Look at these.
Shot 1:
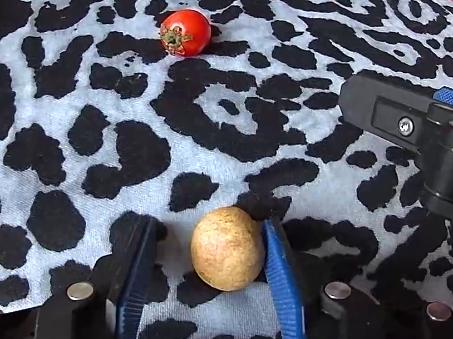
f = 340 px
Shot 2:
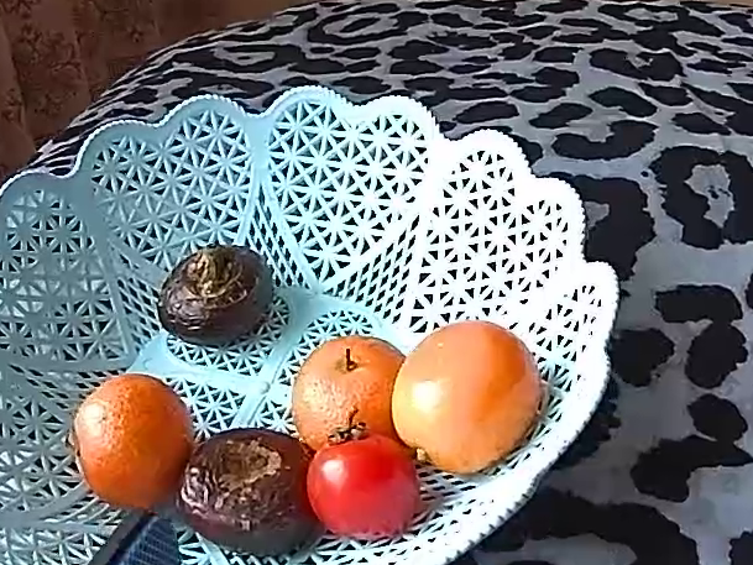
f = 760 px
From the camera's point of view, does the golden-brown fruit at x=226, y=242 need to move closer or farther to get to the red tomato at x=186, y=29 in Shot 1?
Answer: Farther
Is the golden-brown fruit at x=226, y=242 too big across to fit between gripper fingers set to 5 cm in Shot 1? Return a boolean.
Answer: False
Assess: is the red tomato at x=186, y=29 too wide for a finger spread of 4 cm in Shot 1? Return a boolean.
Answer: False
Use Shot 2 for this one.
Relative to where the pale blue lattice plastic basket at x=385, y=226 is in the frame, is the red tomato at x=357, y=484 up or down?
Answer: Down
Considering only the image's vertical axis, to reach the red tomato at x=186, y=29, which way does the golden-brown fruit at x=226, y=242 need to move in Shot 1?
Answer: Up
